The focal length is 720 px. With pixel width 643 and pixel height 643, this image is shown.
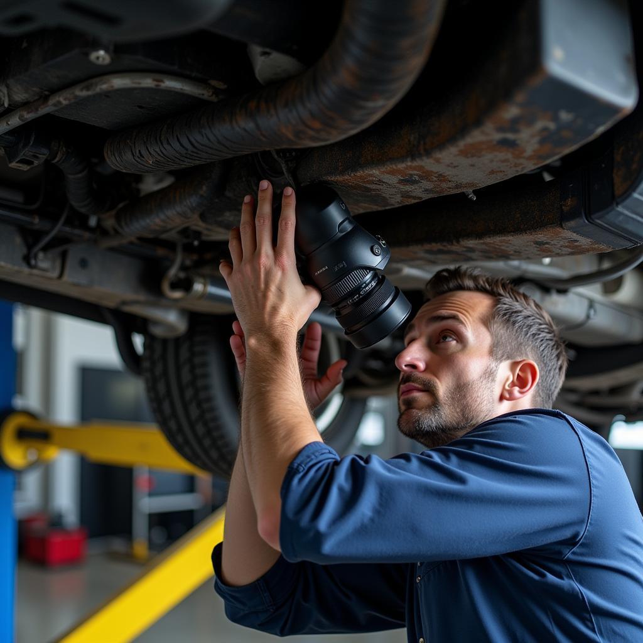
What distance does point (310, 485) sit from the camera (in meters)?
0.78

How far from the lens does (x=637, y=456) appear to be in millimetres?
5172

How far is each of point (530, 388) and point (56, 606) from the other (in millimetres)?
4227

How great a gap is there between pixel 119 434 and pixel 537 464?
2.36 m

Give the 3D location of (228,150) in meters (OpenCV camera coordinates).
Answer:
(-0.11, -0.20, 0.84)

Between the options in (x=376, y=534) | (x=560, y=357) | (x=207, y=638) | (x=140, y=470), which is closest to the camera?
(x=376, y=534)

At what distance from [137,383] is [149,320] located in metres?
5.28

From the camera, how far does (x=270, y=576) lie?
1.14m

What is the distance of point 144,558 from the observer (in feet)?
19.0

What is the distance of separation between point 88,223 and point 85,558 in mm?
5270

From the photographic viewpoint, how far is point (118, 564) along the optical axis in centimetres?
575

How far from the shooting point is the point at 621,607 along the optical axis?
91cm

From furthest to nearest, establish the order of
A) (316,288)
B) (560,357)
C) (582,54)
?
1. (560,357)
2. (316,288)
3. (582,54)

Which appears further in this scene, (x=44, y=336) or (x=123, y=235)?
(x=44, y=336)

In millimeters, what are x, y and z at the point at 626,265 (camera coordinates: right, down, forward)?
(503, -93, 1179)

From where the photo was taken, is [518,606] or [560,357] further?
[560,357]

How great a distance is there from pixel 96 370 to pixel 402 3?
648cm

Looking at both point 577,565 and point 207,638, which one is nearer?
point 577,565

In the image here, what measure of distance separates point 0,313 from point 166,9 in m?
2.34

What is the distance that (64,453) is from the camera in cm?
630

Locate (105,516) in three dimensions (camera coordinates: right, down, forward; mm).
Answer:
(-1949, 1762, 6469)

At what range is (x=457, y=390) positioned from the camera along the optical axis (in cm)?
108

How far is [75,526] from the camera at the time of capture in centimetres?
599
